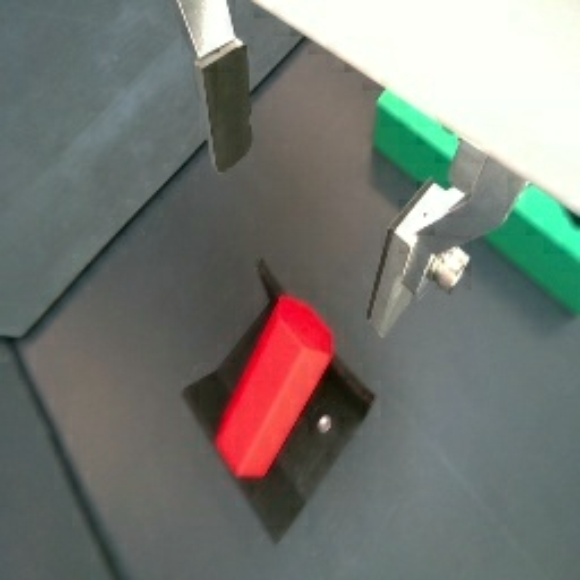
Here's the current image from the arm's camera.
How far does point (547, 465) lie from the point of view of this shot? (in inches) No need to be exact. Leave out the unit.
Answer:
11
How far back from the lens is point (28, 393)? (in inches) No need to be exact. Leave out the unit.
Answer:
14
Do you think point (121, 155) or point (438, 311) is closer to the camera?
Answer:
point (438, 311)
Check whether point (447, 390) lies at a greater depth than point (100, 175).
Answer:
Nope
From this vantage point, how far off is point (123, 302)? (in inches) No need to be exact. Leave out the unit.
Answer:
15
